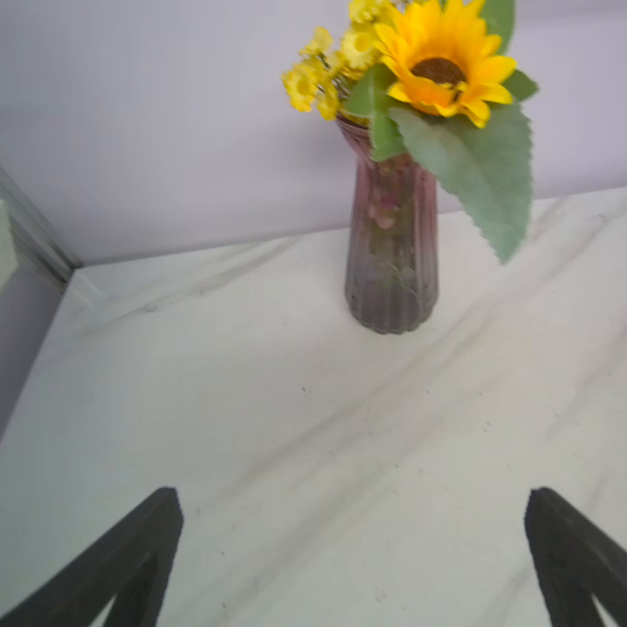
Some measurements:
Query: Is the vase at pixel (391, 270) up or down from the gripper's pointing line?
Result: down
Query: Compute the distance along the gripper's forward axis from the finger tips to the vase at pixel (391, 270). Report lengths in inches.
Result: 9.7 in
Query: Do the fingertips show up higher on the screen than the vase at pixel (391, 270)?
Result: no
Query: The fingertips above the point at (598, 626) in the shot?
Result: yes
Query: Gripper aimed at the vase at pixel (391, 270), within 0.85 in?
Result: no
